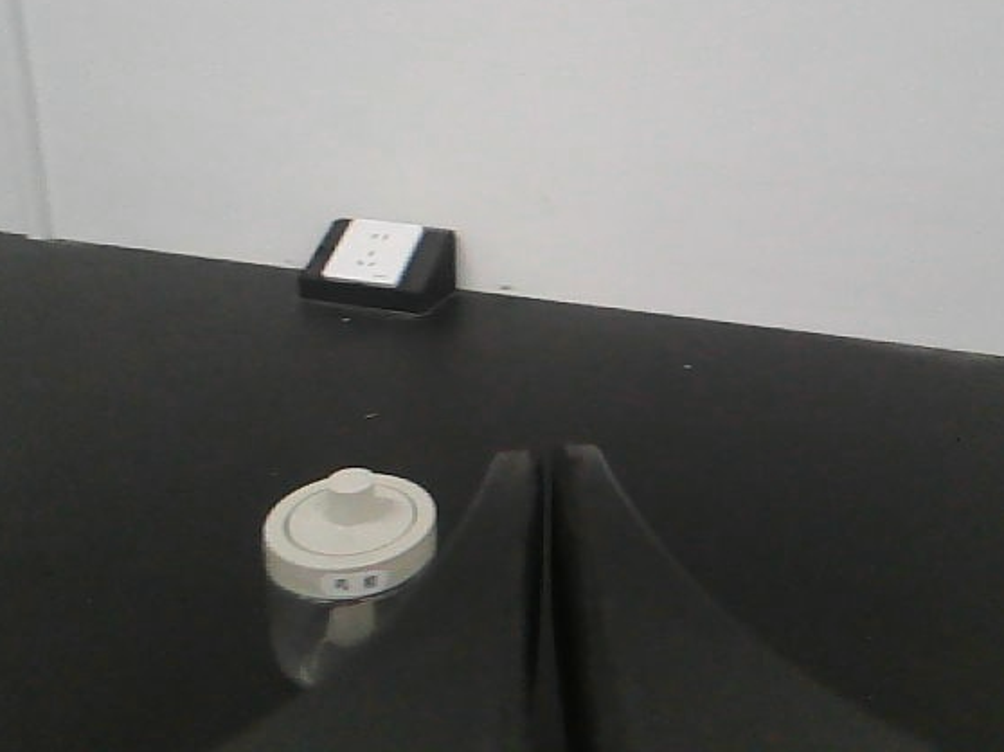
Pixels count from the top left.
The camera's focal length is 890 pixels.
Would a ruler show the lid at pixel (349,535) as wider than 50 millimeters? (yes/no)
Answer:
yes
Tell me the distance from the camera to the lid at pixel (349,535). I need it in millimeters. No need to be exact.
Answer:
420 millimeters
